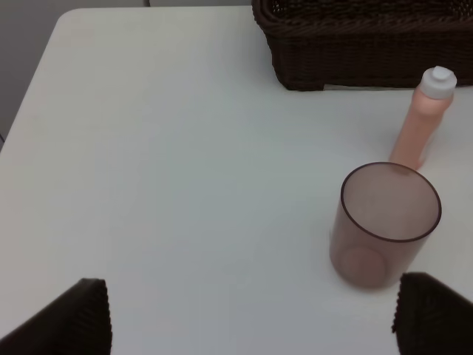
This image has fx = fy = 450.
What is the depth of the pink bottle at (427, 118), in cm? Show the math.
Physical span: about 3.0 cm
Opposite edges: (408, 110), (439, 124)
Span in the image = sqrt((439 - 408)^2 + (124 - 110)^2) = 34 px
Distance = focal length * physical span / span in the image = 450 * 3.0 / 34 = 39.7 cm
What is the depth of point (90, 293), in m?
0.102
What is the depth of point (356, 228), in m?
0.318
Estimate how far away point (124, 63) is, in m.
0.599
